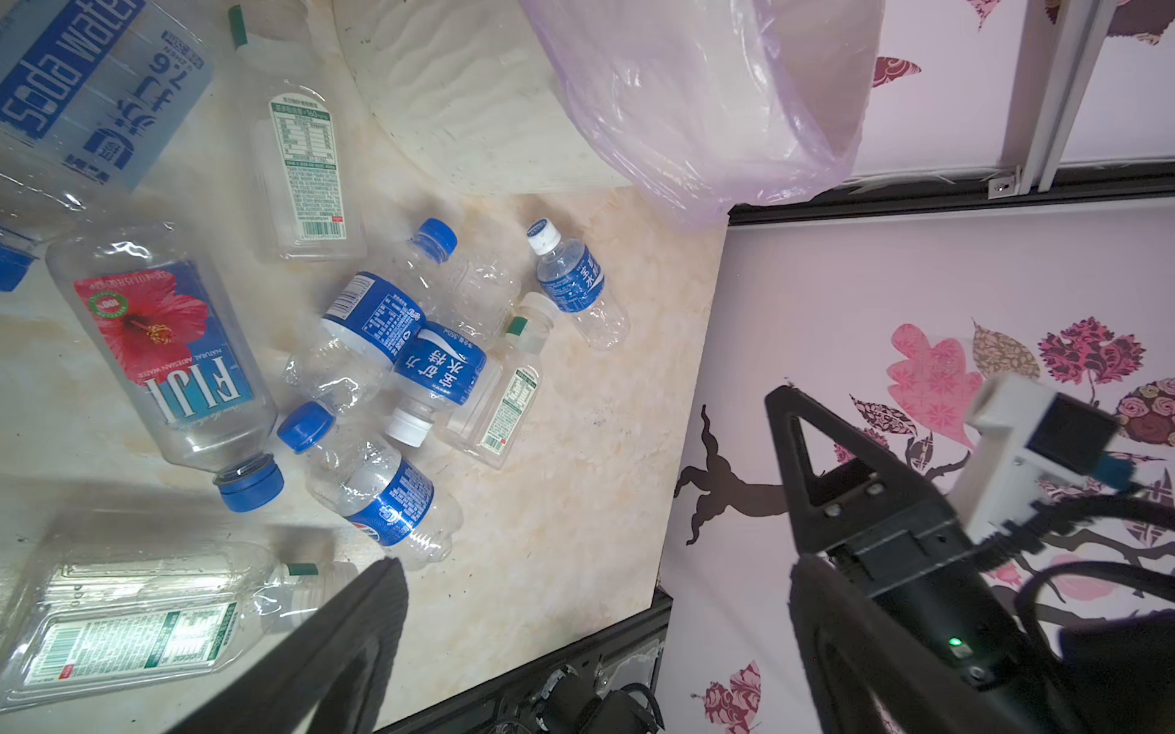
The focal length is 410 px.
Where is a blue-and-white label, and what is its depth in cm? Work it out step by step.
Pixel: (389, 518)
Endpoints: (381, 493), (416, 527)
Span in the image = √((416 - 381)² + (527 - 493)²) = 49 px
Physical span ≈ 3.8 cm
Depth = focal length · physical span / span in the image = 410 · 3.8 / 49 = 31.8 cm
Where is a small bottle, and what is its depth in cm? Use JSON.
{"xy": [569, 271], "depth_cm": 41.9}
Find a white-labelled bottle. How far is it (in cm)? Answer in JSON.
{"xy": [132, 615], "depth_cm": 21.1}
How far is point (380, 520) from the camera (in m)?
0.305
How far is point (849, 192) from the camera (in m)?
0.725
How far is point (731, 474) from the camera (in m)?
0.770
